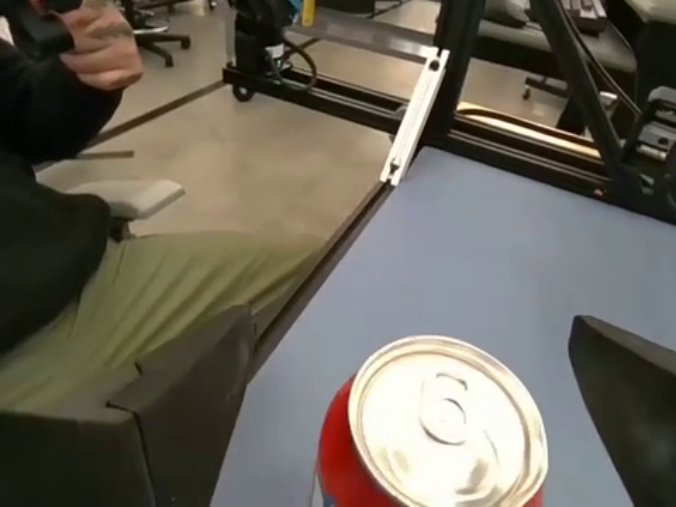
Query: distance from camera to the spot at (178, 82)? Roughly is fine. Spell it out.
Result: Two hundred seventy-one centimetres
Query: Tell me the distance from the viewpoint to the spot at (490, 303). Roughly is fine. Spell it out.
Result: Thirty-three centimetres
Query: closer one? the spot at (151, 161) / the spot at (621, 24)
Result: The spot at (621, 24)
